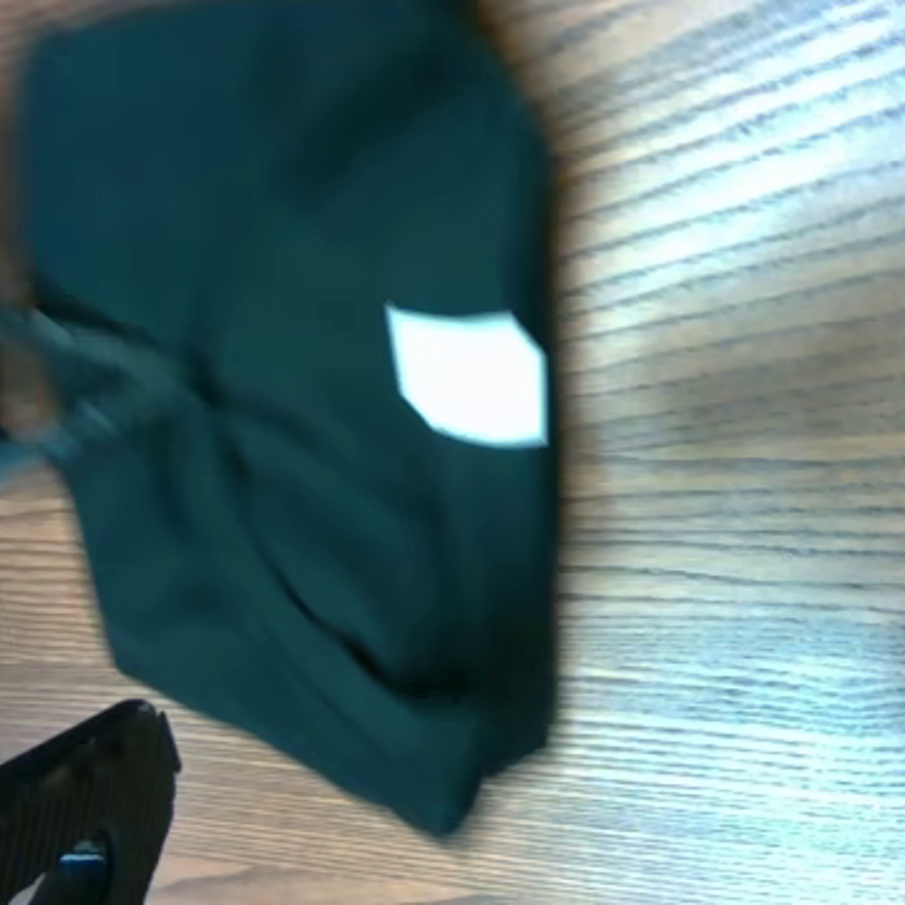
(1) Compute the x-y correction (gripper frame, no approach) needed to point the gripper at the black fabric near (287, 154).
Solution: Go 3.2 in to the left and 2.0 in up.
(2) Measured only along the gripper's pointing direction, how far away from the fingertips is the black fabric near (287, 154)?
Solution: 7.6 in forward.
